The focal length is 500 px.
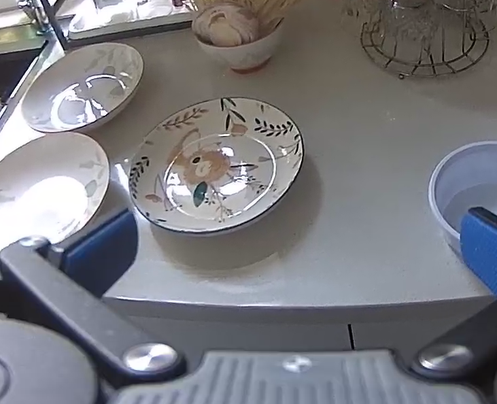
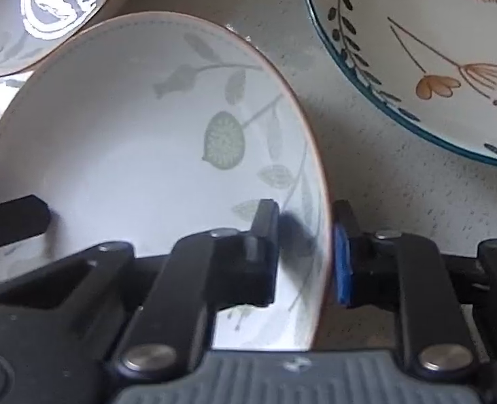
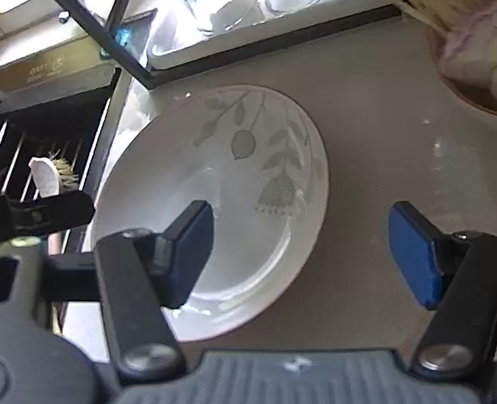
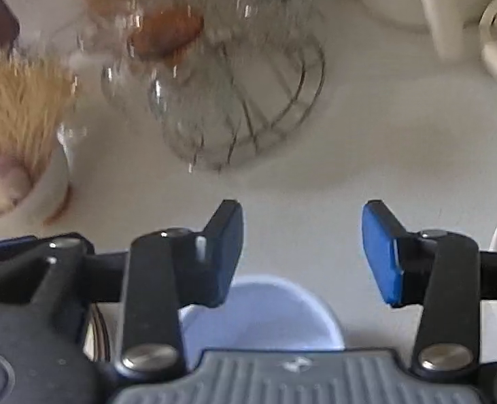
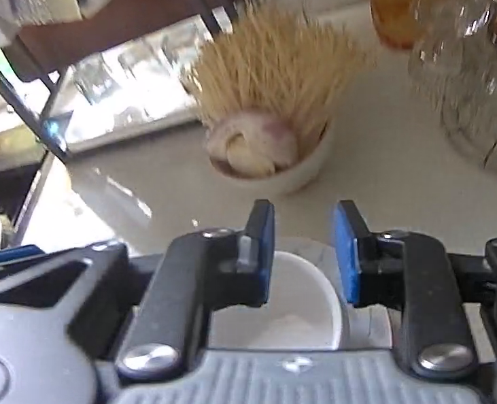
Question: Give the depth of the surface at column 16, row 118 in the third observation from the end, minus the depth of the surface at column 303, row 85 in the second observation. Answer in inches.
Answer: 16.4 inches

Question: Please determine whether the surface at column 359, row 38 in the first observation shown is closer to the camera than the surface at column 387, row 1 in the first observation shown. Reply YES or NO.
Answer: NO

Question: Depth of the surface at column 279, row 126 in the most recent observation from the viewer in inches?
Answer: 15.7 inches

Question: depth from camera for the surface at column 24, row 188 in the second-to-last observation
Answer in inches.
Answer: 17.0 inches

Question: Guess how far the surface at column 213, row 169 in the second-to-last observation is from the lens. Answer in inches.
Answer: 17.3 inches

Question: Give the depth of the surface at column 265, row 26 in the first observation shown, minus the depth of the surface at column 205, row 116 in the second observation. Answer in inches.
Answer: 15.5 inches

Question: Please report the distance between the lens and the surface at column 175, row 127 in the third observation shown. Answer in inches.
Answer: 15.1 inches

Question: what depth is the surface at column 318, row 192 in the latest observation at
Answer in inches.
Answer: 18.1 inches

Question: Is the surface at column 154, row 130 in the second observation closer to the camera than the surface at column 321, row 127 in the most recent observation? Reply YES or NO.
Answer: YES

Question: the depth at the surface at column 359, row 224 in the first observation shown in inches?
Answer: 18.1 inches

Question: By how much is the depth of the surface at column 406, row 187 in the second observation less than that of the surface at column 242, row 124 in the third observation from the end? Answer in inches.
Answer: 7.6 inches

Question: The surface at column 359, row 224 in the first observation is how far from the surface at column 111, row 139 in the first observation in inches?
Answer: 12.7 inches

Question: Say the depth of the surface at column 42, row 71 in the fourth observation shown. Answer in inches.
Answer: 18.1 inches

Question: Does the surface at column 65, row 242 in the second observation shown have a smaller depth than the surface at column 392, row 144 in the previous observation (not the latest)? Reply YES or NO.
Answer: YES

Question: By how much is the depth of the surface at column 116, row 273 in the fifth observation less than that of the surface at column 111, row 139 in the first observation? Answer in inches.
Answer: 20.3 inches

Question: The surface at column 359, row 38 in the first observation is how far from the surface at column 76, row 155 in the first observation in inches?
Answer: 15.5 inches

